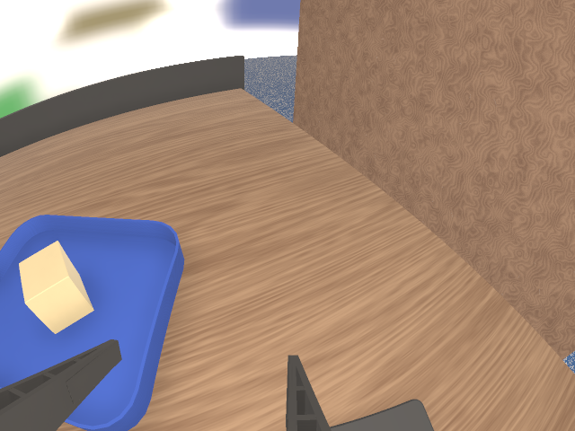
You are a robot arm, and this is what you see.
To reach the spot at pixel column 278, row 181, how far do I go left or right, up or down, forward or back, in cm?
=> 1.6cm to the right; 10.1cm up; 40.0cm forward
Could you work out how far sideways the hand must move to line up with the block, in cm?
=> 20.7cm to the left
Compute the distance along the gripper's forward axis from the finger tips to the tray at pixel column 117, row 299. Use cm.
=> around 19.2cm
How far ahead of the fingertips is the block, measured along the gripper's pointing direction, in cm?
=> around 12.2cm
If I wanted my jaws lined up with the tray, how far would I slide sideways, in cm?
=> 16.9cm to the left
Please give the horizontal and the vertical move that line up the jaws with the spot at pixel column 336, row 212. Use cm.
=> 10.7cm to the right; 5.0cm up
